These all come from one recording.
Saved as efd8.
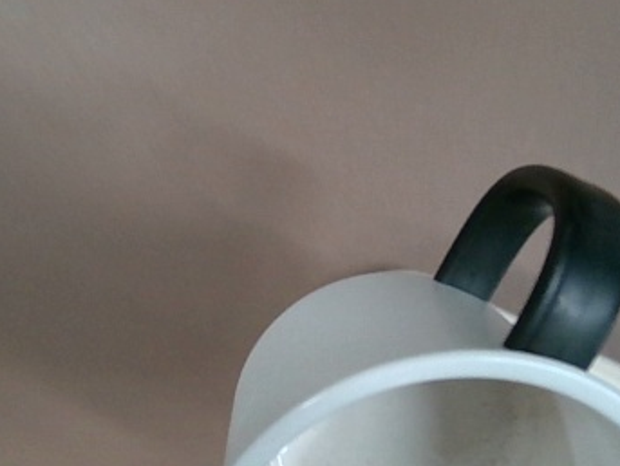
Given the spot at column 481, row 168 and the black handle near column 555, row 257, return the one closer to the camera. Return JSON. {"value": "black handle near column 555, row 257"}
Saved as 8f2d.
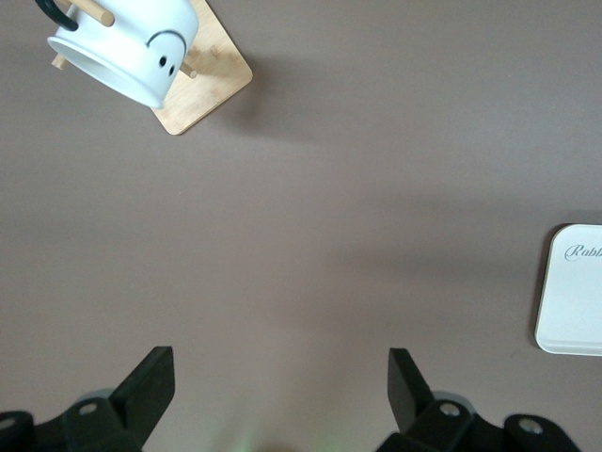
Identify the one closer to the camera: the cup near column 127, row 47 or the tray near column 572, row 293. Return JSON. {"value": "cup"}
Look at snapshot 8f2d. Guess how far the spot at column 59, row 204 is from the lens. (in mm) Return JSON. {"value_mm": 609}
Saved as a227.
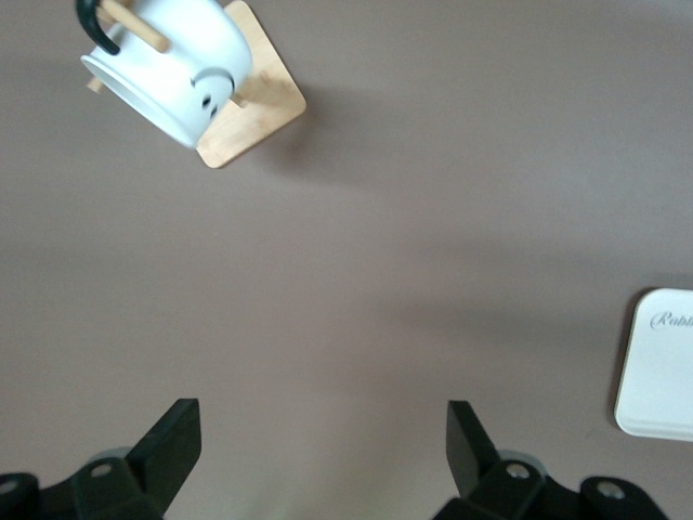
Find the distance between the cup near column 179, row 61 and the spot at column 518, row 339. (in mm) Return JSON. {"value_mm": 540}
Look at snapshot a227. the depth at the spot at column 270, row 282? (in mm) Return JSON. {"value_mm": 607}
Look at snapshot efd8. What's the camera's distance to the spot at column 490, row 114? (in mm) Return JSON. {"value_mm": 309}
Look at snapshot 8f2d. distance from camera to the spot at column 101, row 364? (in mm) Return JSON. {"value_mm": 666}
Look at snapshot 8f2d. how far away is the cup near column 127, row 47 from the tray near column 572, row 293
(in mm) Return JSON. {"value_mm": 694}
